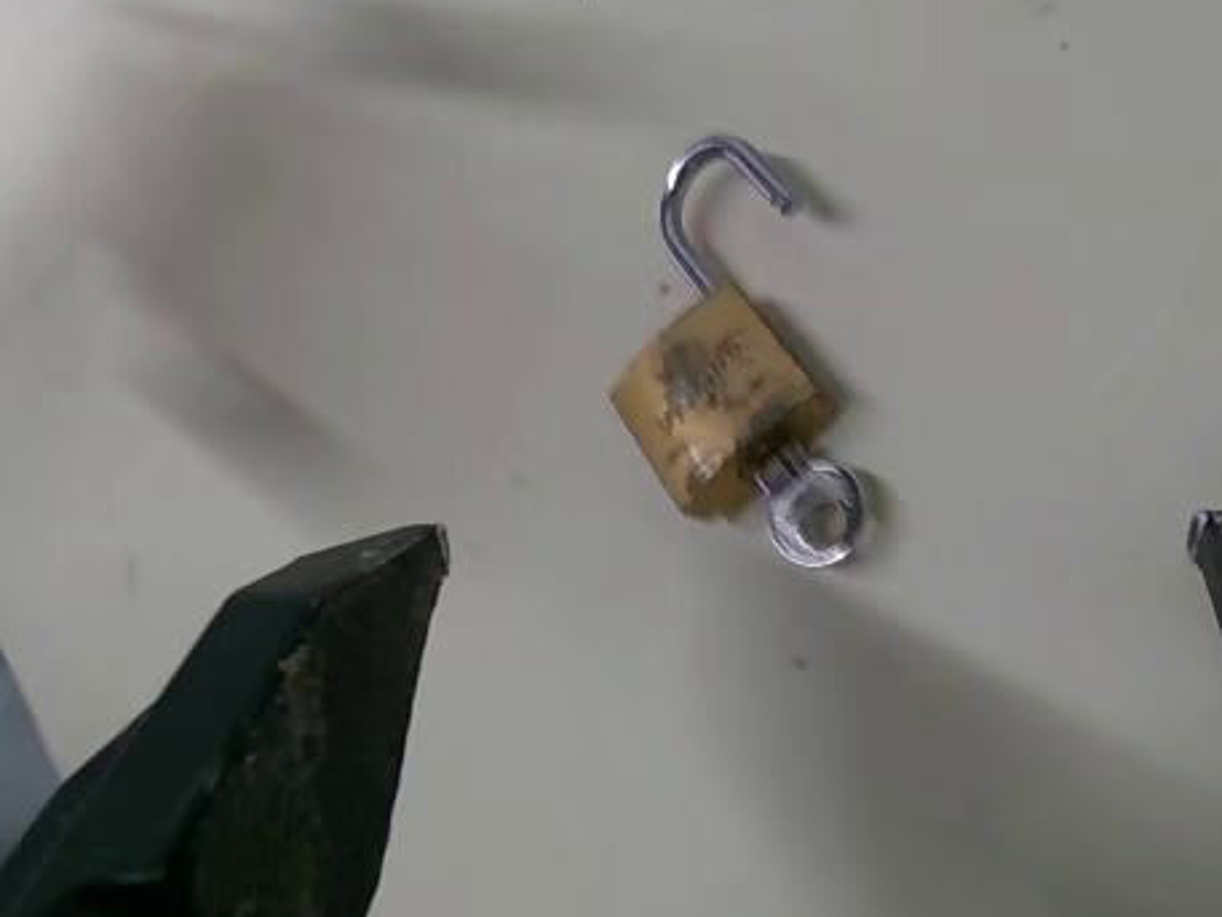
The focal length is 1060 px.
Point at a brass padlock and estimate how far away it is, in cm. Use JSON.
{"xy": [723, 410], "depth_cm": 12.9}
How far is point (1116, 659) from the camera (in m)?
0.108
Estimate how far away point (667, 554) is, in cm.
14.0
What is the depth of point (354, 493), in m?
0.177
